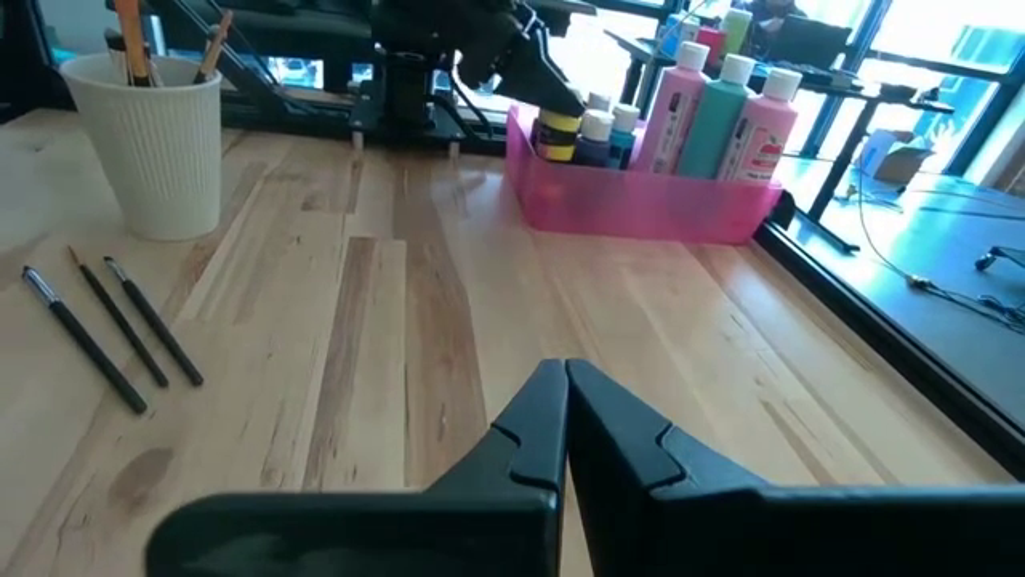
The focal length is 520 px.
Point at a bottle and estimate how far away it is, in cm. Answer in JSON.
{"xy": [727, 93], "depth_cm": 48.9}
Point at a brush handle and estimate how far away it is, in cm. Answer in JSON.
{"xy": [125, 391], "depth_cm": 24.9}
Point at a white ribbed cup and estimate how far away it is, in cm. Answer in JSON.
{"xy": [151, 125], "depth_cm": 32.0}
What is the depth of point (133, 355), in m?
0.273
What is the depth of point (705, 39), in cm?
203.6
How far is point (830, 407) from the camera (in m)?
0.339
